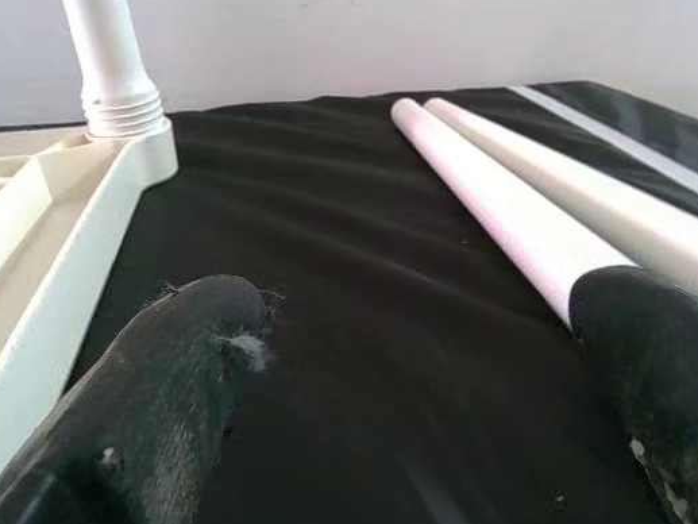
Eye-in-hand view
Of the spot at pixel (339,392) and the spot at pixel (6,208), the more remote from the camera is the spot at pixel (6,208).
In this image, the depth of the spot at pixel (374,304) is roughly 24.6 centimeters.
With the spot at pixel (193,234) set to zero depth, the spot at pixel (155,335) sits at -24.5 centimeters.
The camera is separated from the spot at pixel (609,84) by 57.6 centimeters.
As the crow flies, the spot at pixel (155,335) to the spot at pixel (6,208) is 25.3 centimeters.
